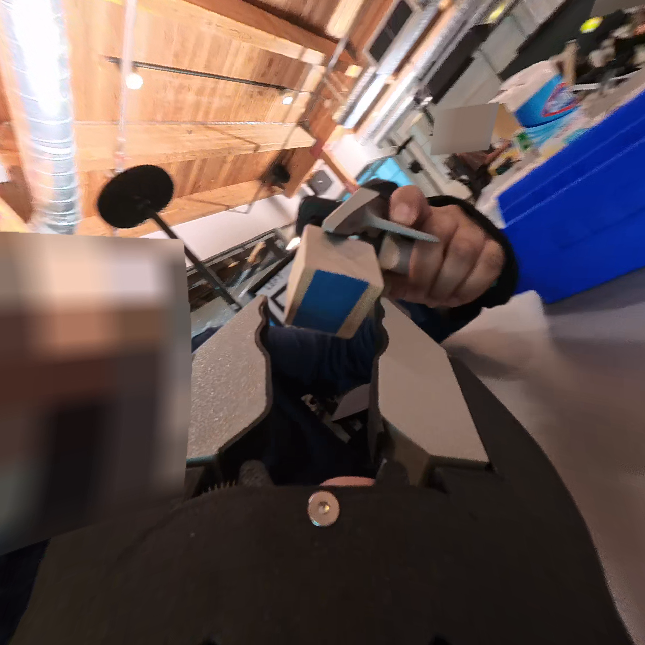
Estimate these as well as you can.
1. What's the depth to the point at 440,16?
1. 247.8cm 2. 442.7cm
2
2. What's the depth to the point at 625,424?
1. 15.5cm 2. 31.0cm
1
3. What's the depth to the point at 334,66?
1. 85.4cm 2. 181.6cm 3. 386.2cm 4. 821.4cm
3
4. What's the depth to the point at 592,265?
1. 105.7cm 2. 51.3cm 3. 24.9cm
3
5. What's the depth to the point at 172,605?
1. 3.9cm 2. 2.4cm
1
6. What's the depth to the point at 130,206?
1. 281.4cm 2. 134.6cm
2
